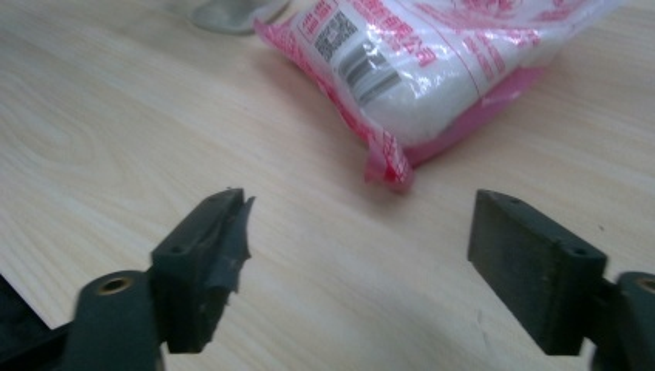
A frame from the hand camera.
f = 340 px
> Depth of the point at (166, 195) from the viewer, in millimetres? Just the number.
177
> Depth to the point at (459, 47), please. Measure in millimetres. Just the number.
144
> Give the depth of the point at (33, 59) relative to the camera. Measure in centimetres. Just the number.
25.9
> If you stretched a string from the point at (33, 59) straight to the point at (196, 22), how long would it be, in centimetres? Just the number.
12.9
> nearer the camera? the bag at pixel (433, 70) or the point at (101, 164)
bag at pixel (433, 70)
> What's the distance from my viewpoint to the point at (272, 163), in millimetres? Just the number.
183
